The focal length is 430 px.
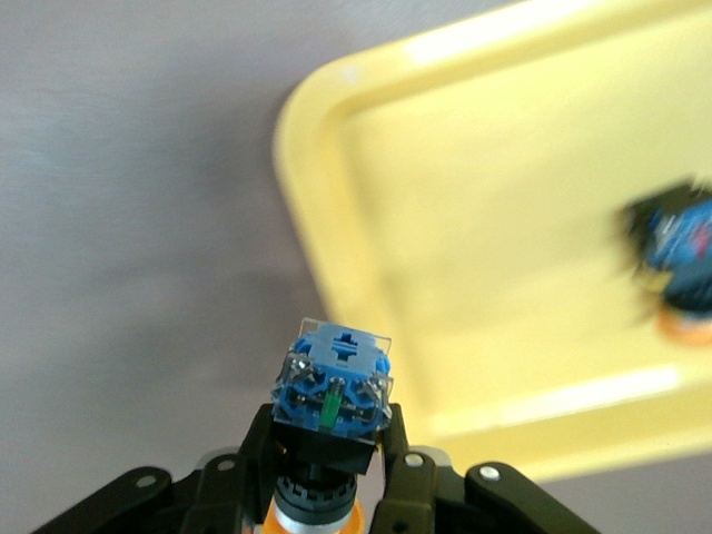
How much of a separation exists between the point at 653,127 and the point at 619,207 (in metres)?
0.040

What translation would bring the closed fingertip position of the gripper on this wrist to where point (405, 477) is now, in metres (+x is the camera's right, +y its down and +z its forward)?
(0.023, -0.007, -0.055)

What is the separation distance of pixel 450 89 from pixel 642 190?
11.2 cm

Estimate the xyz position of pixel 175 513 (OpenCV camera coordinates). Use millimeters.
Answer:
(-45, 60, 104)

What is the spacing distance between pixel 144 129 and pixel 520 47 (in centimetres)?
17.0

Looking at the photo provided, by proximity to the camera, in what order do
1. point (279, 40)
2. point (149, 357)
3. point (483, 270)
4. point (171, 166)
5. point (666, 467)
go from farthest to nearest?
1. point (666, 467)
2. point (149, 357)
3. point (483, 270)
4. point (171, 166)
5. point (279, 40)

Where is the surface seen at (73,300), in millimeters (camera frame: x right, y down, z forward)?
(-163, 18, 244)

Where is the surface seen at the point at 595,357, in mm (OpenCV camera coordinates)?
(145, 54, 262)

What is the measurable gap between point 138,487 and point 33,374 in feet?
0.728

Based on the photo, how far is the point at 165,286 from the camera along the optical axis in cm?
23.9

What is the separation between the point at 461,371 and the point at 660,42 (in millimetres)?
192

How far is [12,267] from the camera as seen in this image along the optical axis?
23.4 centimetres

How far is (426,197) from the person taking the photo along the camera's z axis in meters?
0.216

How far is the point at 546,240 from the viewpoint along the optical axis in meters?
0.227

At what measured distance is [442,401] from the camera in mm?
276

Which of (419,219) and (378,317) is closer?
(419,219)

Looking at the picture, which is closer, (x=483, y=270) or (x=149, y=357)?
(x=483, y=270)

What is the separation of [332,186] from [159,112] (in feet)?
0.286

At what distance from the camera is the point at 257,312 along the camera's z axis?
247 mm

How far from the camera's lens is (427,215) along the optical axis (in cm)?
22.0

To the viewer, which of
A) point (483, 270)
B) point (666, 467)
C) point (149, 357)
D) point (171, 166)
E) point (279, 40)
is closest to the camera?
point (279, 40)

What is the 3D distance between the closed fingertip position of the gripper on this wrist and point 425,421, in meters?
0.138

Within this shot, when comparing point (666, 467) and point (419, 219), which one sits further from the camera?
point (666, 467)

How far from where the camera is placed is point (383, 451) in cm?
12.9

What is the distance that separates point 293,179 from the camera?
184mm

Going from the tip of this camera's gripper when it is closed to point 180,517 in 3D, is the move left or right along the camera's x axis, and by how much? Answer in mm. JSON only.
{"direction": "left", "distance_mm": 32}

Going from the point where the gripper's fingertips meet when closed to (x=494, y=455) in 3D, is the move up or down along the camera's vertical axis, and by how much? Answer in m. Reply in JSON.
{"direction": "down", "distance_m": 0.062}
